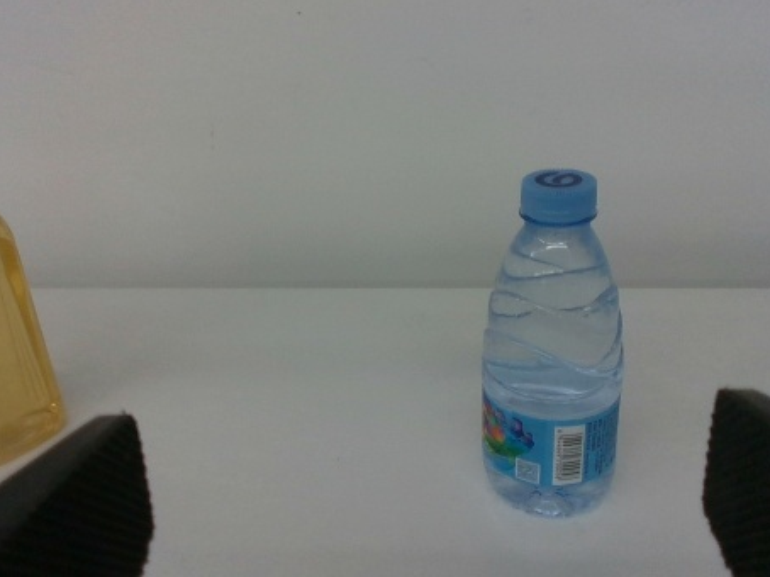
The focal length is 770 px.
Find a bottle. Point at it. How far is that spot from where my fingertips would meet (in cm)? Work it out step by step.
Where the fingertips would meet: at (441, 474), depth ≈ 11.9 cm
Bottle: at (553, 336), depth ≈ 33.4 cm
Forward = object depth − fingertip depth = 33.4 − 11.9 = 21.5 cm
Right of the fingertips ≈ 6.1 cm
Down from the fingertips ≈ -0.3 cm
Distance = √(forward² + right² + down²) = √(21.5² + 6.1² + (-0.3)²) = 22.4 cm
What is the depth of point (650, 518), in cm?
38.0
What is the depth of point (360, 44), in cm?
58.7
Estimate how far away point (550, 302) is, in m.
0.332
